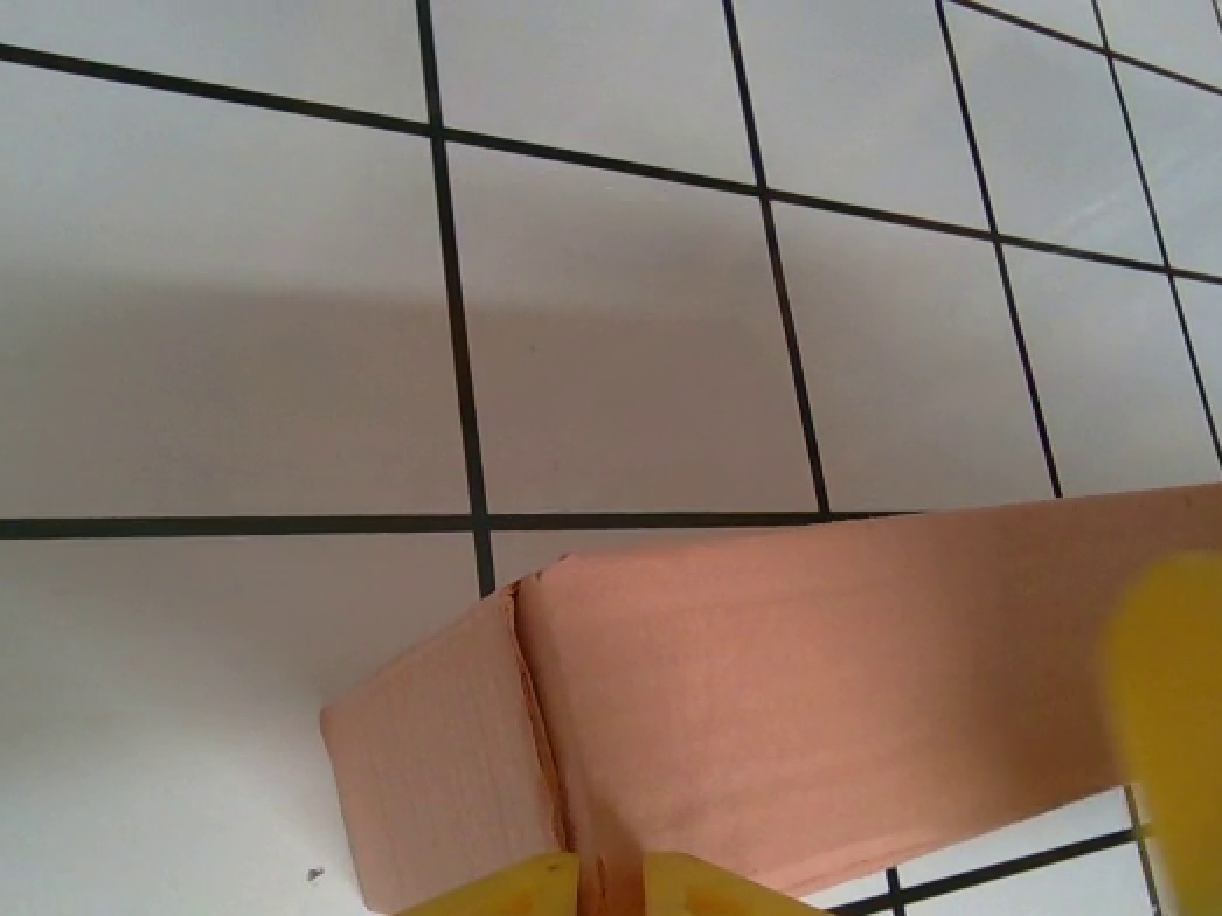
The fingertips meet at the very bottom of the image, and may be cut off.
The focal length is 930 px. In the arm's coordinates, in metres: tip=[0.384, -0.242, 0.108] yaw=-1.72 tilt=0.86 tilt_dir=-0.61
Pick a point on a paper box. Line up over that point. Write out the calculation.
Paper box: at (814, 706)
Where the gripper would land: (411, 877)
Offset right in the image ≈ 0.025 m
Offset up in the image ≈ 0.021 m
Image right, in the arm's axes = (cos(yaw), sin(yaw)) = (cos(-1.72), sin(-1.72)) = (-0.149, -0.989)
Image up, in the arm's axes = (-sin(yaw), cos(yaw)) = (0.989, -0.149)
Move = offset right * image right + offset up * image up = 0.025 * (-0.149, -0.989) + 0.021 * (0.989, -0.149) = (0.017, -0.028) m
Goal = tip + move = (0.384, -0.242) + (0.017, -0.028) = (0.401, -0.270) m
Distance to move = sqrt(0.017^2 + (-0.028)^2) = 0.033 m
Already lined up (within 0.02 m)? 0.033 >= 0.02, so no
